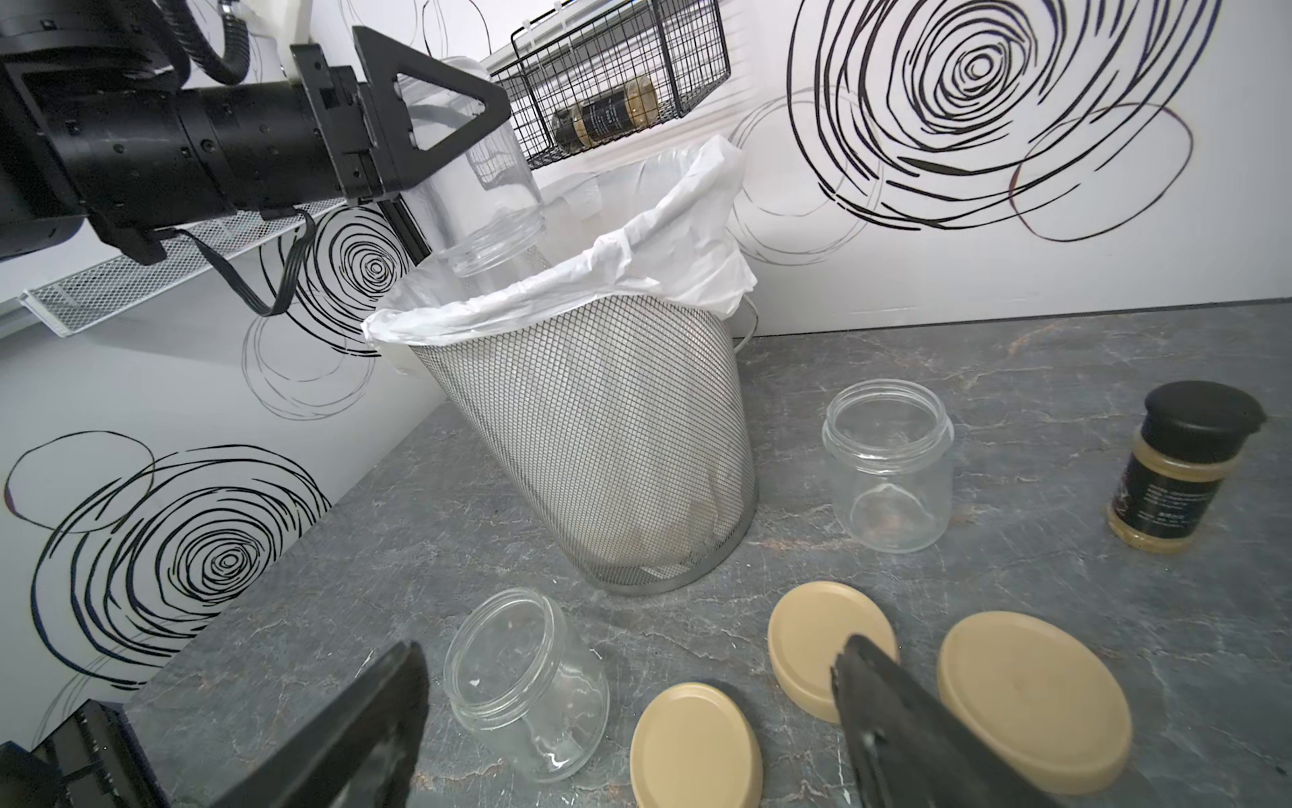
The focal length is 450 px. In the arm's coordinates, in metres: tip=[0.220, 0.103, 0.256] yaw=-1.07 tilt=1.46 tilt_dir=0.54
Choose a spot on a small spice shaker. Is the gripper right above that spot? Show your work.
Small spice shaker: pixel (1164, 486)
Spot straight below the gripper: below the picture
Offset right in the picture ≈ 0.263 m
Offset up in the picture ≈ 0.150 m
Picture right, in the arm's axes = (cos(yaw), sin(yaw)) = (cos(-1.07), sin(-1.07)) = (0.480, -0.877)
Picture up, in the arm's axes = (-sin(yaw), cos(yaw)) = (0.877, 0.480)
Move = offset right × picture right + offset up × picture up = 0.263 × (0.480, -0.877) + 0.150 × (0.877, 0.480) = (0.258, -0.159) m
Goal = tip + move = (0.220, 0.103) + (0.258, -0.159) = (0.478, -0.056) m
Length of the move = √(0.258² + (-0.159)²) = 0.303 m
Lined up (within 0.02 m)? 0.303 ≥ 0.02, so no
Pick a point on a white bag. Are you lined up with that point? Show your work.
White bag: pixel (634, 237)
Spot straight below the gripper: below the picture
Offset right in the picture ≈ 0.010 m
Offset up in the picture ≈ 0.188 m
Picture right, in the arm's axes = (cos(yaw), sin(yaw)) = (cos(-1.07), sin(-1.07)) = (0.480, -0.877)
Picture up, in the arm's axes = (-sin(yaw), cos(yaw)) = (0.877, 0.480)
Move = offset right × picture right + offset up × picture up = 0.010 × (0.480, -0.877) + 0.188 × (0.877, 0.480) = (0.170, 0.081) m
Goal = tip + move = (0.220, 0.103) + (0.170, 0.081) = (0.390, 0.184) m
Length of the move = √(0.170² + 0.081²) = 0.188 m
Lined up (within 0.02 m)? 0.188 ≥ 0.02, so no
